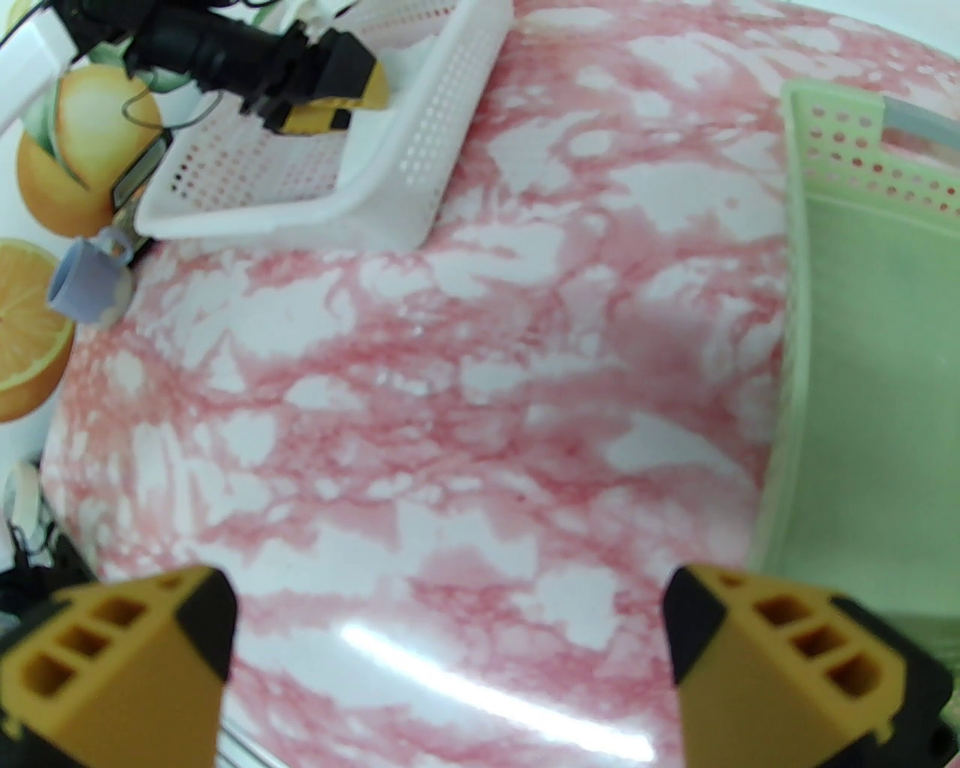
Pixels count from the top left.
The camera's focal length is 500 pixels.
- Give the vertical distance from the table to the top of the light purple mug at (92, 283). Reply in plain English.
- The top of the light purple mug at (92, 283) is 9.5 cm above the table.
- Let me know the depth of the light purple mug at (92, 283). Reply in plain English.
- The depth of the light purple mug at (92, 283) is 43.6 cm.
